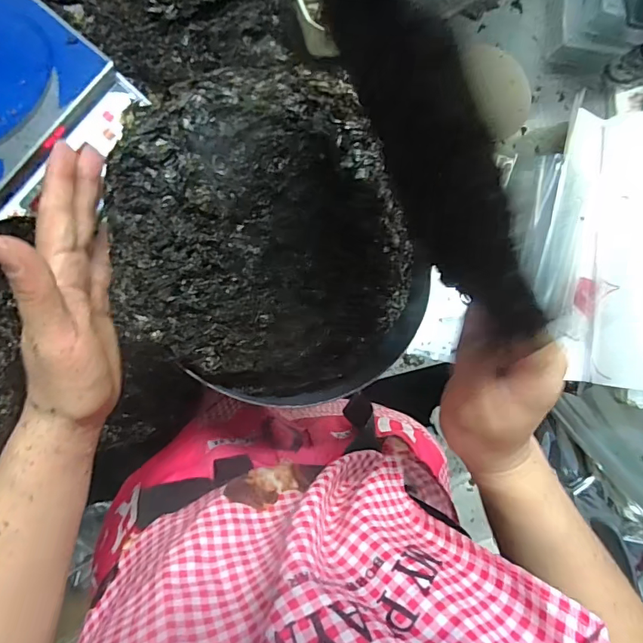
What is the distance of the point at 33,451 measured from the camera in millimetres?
261

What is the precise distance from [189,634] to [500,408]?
189 mm

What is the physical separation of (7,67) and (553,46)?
88.0 cm

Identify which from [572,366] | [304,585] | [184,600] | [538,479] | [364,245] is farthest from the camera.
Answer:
[572,366]

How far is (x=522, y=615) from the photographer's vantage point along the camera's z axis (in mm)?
232

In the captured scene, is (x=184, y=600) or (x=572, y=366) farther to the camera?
(x=572, y=366)

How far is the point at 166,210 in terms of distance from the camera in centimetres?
30.5

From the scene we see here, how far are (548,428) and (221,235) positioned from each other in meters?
1.073

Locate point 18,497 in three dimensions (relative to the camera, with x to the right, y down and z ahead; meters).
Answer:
(-0.172, 0.100, 0.262)

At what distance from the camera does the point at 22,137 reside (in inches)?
24.28

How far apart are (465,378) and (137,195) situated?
9.21 inches

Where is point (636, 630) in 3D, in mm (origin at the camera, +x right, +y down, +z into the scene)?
(198, 194, 290)

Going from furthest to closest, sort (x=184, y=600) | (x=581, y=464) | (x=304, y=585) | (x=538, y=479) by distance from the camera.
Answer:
(x=581, y=464) → (x=538, y=479) → (x=184, y=600) → (x=304, y=585)

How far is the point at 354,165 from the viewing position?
0.329 meters

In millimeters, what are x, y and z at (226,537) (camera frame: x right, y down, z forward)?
(-61, 138, 294)

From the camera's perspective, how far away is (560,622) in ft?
0.709

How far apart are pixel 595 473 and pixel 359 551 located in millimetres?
1032

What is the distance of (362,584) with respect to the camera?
24.3 centimetres

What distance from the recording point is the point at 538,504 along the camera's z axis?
0.285m

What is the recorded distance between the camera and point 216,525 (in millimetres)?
300

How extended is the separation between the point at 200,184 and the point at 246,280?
71 millimetres

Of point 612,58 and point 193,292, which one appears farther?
point 612,58

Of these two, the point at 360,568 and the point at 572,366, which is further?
the point at 572,366
